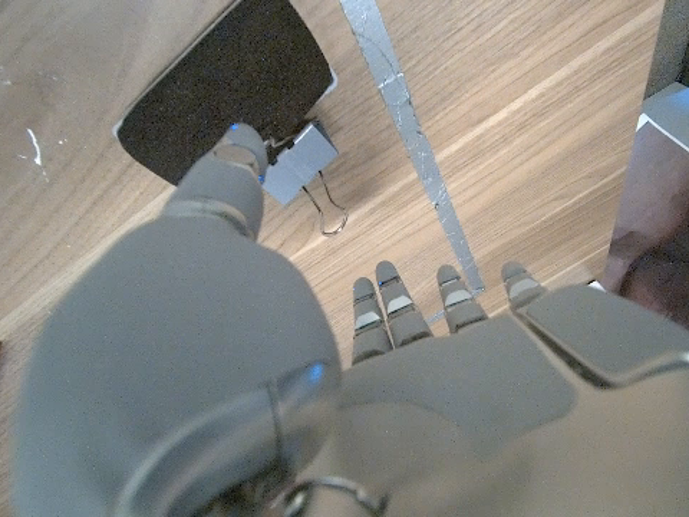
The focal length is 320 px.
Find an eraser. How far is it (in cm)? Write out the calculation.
Location: (220, 86)
Edges: (158, 174), (308, 28)
Span in pixels = √((308 - 158)² + (174 - 28)²) = 209 px
Real span ≈ 11.0 cm
Distance = focal length · real span / span in pixels = 320 · 11.0 / 209 = 16.8 cm
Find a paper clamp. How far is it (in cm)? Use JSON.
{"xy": [299, 155], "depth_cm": 20.0}
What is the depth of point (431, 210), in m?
0.32
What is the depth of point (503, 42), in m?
0.23
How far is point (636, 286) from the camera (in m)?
0.62
